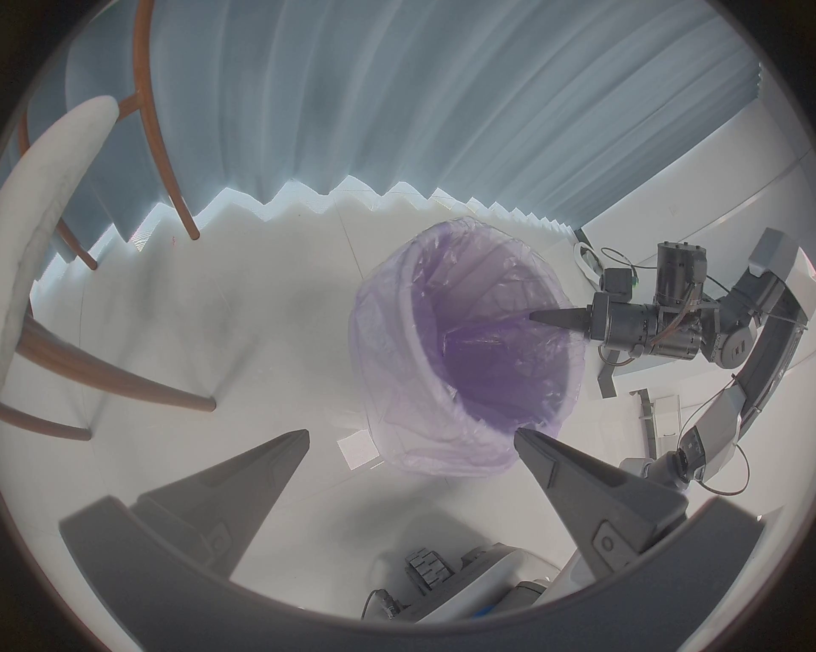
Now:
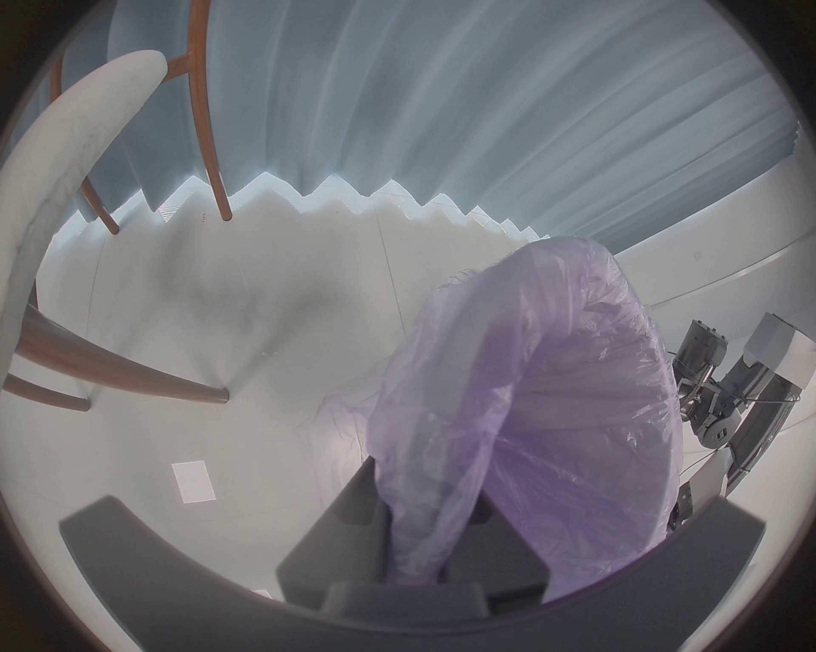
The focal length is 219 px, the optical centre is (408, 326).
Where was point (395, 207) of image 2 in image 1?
[356, 201]
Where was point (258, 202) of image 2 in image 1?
[222, 217]
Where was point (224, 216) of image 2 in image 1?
[192, 236]
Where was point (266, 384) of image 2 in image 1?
[250, 387]
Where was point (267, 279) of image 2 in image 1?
[239, 287]
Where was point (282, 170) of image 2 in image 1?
[241, 183]
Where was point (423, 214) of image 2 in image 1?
[385, 204]
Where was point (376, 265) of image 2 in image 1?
[343, 259]
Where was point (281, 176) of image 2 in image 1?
[241, 189]
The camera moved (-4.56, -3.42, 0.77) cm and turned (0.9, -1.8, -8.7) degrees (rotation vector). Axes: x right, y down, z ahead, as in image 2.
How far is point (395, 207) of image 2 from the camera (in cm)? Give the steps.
In image 1: (356, 201)
Lens distortion: too large to triangulate
Depth by eye ~ 67.7 cm
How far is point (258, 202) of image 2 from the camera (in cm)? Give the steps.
In image 1: (222, 217)
Lens distortion: too large to triangulate
Depth by eye ~ 46.4 cm
